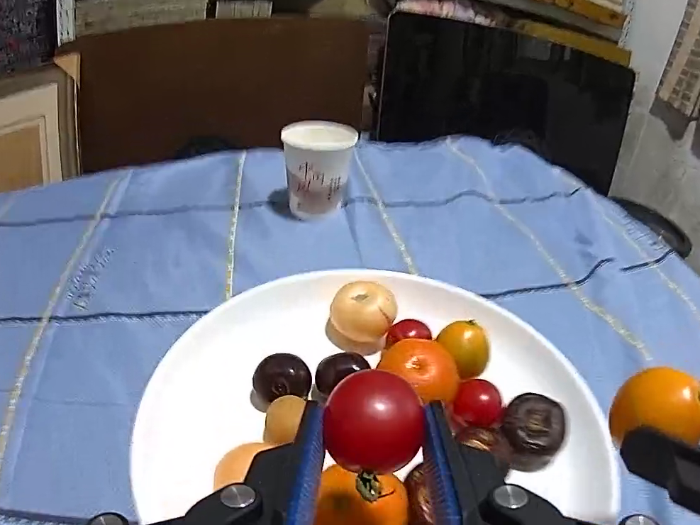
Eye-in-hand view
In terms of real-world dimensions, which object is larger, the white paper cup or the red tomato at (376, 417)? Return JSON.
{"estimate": "white paper cup"}

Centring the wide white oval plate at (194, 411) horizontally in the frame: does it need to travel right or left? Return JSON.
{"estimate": "right"}

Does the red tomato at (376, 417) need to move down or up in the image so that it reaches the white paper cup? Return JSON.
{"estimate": "up"}

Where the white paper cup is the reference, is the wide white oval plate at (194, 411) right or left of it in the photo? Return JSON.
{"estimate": "left"}

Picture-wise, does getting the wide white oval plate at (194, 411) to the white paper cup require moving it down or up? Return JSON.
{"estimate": "up"}

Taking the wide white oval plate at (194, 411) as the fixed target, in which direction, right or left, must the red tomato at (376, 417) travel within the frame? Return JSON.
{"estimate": "left"}

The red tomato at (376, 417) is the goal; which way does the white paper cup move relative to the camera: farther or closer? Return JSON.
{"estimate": "closer"}

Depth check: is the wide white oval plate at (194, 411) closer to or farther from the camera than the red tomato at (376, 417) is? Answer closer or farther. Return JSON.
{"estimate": "farther"}

